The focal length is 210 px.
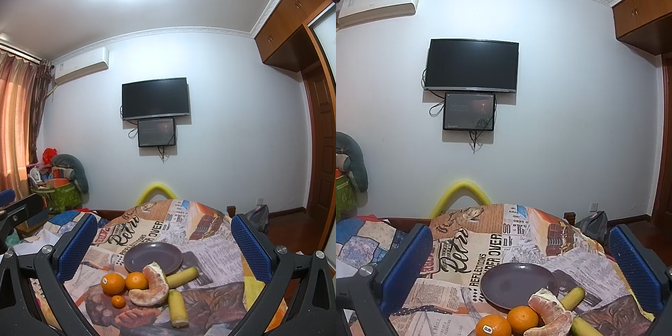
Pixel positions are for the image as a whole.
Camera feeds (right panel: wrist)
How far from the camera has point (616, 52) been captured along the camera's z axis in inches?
68.44

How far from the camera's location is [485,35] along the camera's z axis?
1.542m

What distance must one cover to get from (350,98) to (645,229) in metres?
3.269

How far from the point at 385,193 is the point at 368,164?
28.6cm

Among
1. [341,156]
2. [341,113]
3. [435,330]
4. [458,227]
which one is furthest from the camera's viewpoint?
[341,113]

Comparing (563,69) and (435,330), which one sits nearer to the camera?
(435,330)

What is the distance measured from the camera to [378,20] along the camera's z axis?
134.7cm

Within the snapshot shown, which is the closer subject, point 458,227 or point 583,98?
point 458,227

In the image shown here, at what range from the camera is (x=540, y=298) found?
36.3 cm

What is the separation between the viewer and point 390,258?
0.081m

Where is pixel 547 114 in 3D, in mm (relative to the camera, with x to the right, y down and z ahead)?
(366, -452, 1740)

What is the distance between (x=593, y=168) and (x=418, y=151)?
1578mm

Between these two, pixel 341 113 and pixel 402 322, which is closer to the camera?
pixel 402 322

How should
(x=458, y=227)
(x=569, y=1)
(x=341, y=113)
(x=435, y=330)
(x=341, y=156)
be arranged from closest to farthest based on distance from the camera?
(x=435, y=330), (x=458, y=227), (x=341, y=156), (x=341, y=113), (x=569, y=1)

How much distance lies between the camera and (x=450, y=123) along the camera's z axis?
5.097ft

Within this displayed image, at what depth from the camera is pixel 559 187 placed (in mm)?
1878

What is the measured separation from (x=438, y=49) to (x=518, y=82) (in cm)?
72.4

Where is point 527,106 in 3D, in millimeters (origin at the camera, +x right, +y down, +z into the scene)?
(190, -506, 1701)

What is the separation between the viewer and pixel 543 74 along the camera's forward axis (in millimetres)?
1673

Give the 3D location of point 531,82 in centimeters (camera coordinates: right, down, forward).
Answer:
(22.6, -71.3, 167.3)

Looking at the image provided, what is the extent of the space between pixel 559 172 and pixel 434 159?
1078mm

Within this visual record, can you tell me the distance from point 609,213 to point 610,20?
2137 millimetres

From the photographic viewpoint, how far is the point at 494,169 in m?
1.747
